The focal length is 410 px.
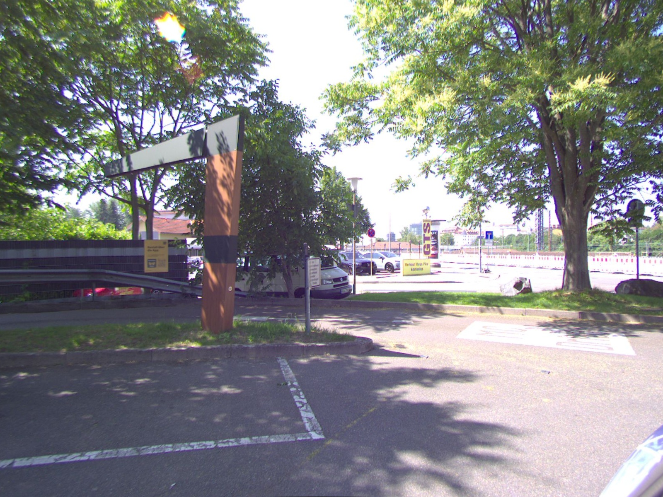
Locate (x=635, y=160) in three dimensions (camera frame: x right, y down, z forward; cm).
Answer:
(643, -180, 887)

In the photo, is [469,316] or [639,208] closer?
[469,316]

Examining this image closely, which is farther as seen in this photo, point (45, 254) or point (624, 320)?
point (45, 254)

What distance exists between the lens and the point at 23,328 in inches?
277

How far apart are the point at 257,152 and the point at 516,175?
859 cm

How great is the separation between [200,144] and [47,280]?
19.7ft

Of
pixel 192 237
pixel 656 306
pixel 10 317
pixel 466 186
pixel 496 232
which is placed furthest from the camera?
pixel 192 237

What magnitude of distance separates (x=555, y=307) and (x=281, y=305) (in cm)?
623

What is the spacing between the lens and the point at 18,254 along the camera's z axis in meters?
9.51

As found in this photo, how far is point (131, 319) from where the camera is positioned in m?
8.14

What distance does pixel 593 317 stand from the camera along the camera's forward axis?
858 centimetres

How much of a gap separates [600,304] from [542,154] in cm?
440

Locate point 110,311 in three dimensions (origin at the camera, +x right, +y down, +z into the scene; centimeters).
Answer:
(-489, 134, 898)

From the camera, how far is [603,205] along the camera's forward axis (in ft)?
34.9

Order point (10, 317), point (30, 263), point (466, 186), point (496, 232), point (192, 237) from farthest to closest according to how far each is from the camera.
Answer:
point (192, 237) → point (496, 232) → point (466, 186) → point (30, 263) → point (10, 317)

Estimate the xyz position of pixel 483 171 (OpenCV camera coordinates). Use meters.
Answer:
(5.12, -2.48, 13.94)

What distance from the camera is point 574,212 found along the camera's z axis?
10191mm

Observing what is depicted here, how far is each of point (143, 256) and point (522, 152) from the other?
35.4 ft

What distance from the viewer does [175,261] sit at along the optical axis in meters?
11.1

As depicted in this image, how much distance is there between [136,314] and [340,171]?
72820 millimetres

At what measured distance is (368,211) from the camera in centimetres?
7927

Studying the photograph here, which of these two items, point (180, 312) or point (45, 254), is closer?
point (180, 312)

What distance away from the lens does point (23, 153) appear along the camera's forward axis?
34.3ft
